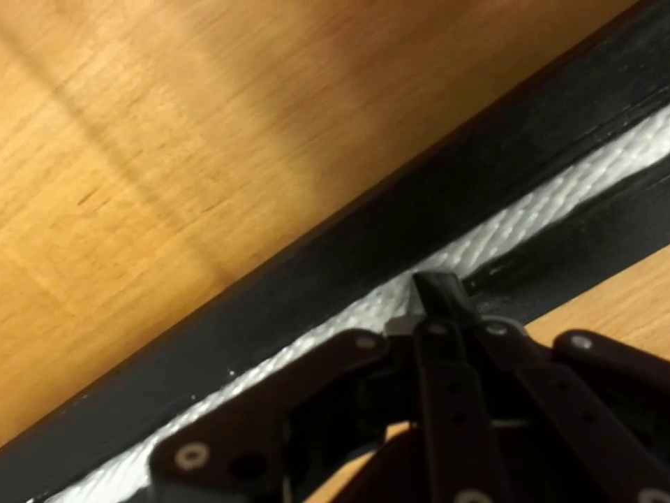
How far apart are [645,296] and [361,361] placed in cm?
18.1

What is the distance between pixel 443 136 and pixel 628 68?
74 mm

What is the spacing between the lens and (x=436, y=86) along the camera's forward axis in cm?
19.8

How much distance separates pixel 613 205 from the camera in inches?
6.27

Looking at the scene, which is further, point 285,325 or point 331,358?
point 285,325

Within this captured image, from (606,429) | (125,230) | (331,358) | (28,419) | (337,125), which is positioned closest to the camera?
(606,429)

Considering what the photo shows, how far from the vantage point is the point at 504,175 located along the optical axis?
0.513ft

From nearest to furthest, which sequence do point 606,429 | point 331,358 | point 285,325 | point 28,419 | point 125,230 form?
point 606,429 < point 331,358 < point 285,325 < point 125,230 < point 28,419

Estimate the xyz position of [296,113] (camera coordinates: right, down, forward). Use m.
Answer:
(-0.015, -0.055, 0.204)

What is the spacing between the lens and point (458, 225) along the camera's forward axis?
16.4 cm

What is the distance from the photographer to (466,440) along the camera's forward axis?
3.18 inches

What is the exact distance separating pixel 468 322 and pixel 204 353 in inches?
3.95

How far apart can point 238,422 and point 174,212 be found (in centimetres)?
14.8

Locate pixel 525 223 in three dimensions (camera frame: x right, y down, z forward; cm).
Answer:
(6.1, -0.9, 16.3)

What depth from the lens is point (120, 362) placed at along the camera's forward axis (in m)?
0.236

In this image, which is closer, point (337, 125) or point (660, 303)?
point (337, 125)

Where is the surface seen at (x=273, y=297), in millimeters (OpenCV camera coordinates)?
(-21, 16, 178)

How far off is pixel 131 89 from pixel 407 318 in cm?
14.1

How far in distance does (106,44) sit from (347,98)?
0.093m

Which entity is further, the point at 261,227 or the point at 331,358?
the point at 261,227

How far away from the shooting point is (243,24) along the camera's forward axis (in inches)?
7.54

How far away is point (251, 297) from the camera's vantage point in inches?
7.01

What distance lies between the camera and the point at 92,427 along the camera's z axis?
0.203 m
